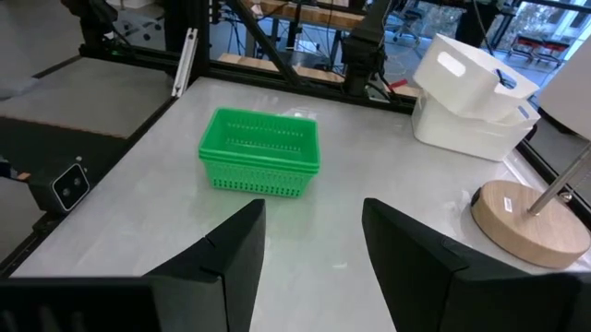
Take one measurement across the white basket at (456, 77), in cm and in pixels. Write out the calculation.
True size ≈ 18.2 cm
Edges: (424, 56), (513, 108)
Size in the image = sqrt((513 - 424)^2 + (108 - 56)^2) = 103 px
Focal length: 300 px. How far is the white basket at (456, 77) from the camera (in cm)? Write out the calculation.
Distance = focal length * true size / size in the image = 300 * 18.2 / 103 = 53.0 cm
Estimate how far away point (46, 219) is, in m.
0.327
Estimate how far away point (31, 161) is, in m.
0.401
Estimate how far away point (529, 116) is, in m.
0.529
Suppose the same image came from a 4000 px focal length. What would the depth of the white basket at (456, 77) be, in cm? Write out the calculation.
Distance = focal length * true size / size in the image = 4000 * 18.2 / 103 = 706.8 cm
